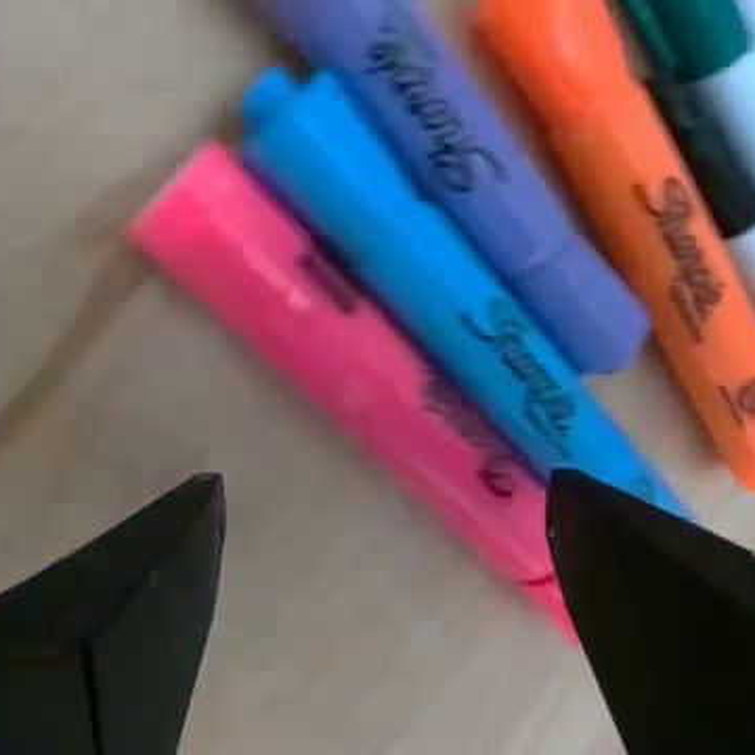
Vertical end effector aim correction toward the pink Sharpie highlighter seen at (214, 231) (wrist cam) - Up.
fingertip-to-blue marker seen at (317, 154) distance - 5 cm.
